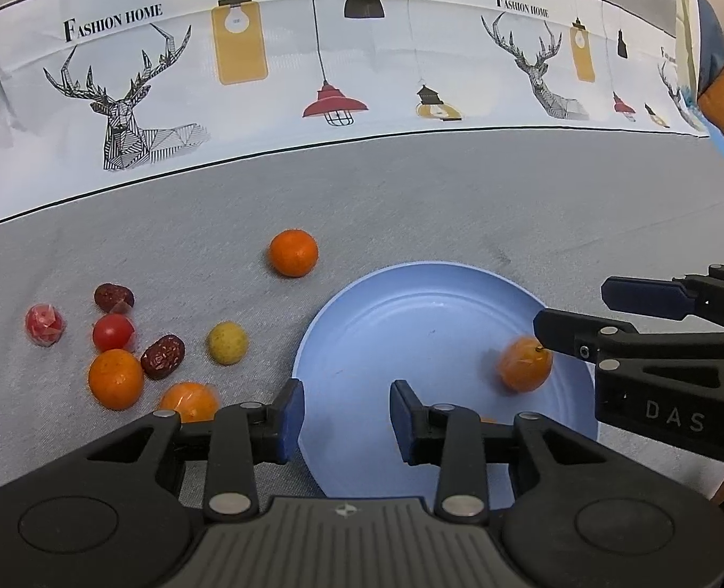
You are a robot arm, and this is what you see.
Input: Depth reading at the spot at 398,242?
Output: Depth: 32.8 centimeters.
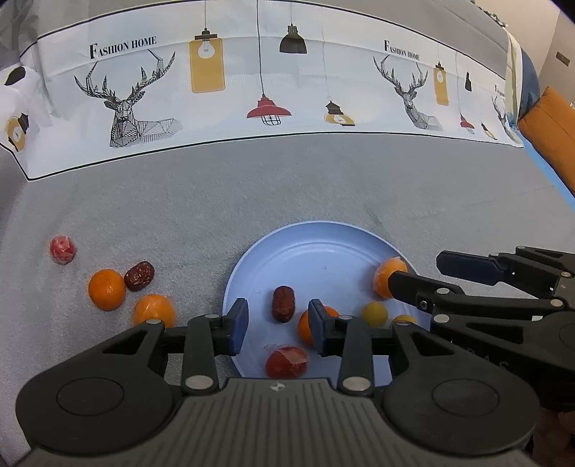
Input: Depth reading at the spot at 215,226?
Output: Depth: 28.7 centimeters.
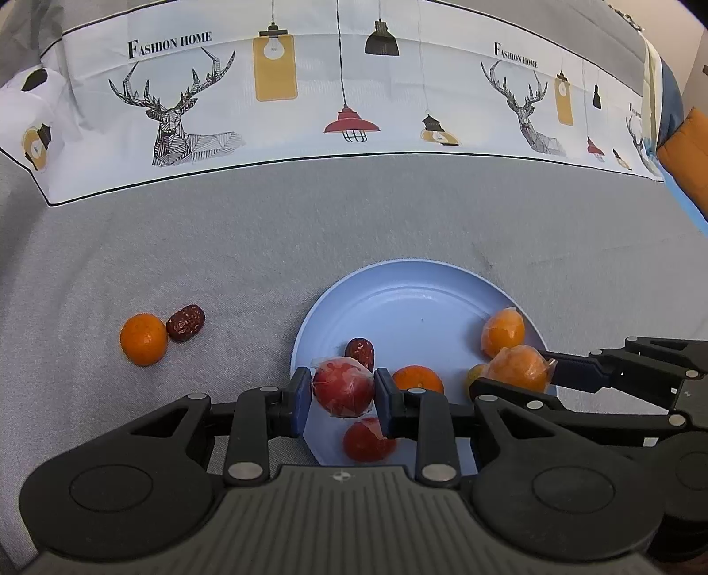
Input: Depth reading at the spot at 315,212?
Output: Depth: 32.6 centimeters.
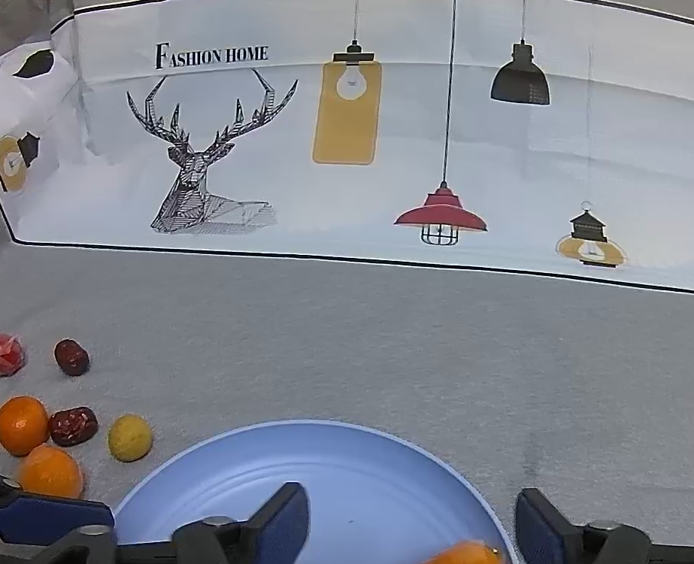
Input: Depth reading at the spot at 526,31?
Output: Depth: 50.6 centimeters.
